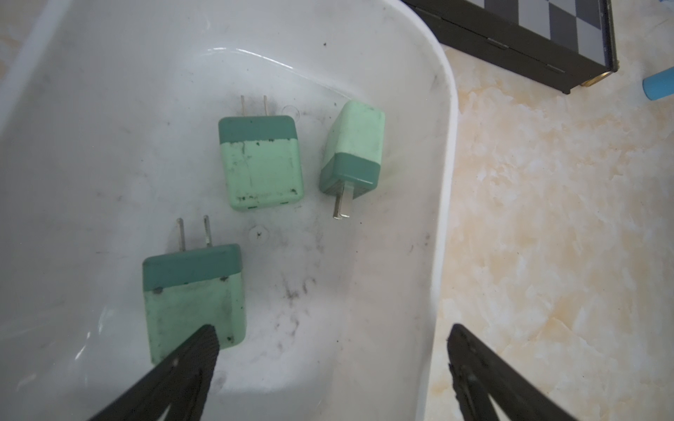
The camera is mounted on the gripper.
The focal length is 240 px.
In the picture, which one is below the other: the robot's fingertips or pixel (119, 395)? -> pixel (119, 395)
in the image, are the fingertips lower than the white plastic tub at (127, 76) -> yes
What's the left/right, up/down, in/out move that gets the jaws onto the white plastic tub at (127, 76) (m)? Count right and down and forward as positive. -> [-0.097, -0.089, 0.061]
